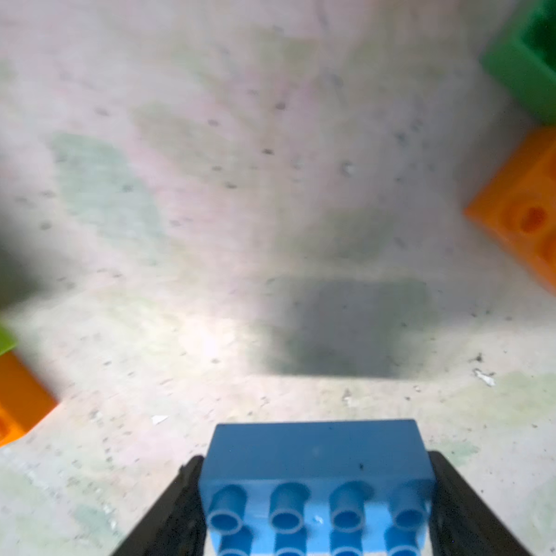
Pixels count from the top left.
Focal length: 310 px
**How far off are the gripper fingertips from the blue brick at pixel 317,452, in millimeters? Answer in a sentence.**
Measured from the fingertips, the blue brick at pixel 317,452 is 14 mm away.

